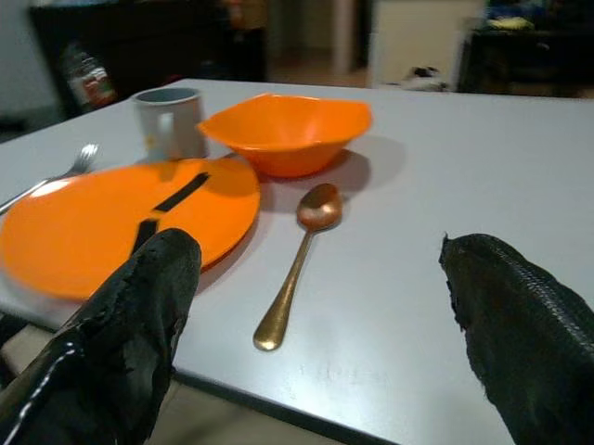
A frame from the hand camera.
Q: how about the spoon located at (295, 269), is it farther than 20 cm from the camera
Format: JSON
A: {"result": true}
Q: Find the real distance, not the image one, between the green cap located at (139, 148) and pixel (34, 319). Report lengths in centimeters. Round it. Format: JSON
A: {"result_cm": null}
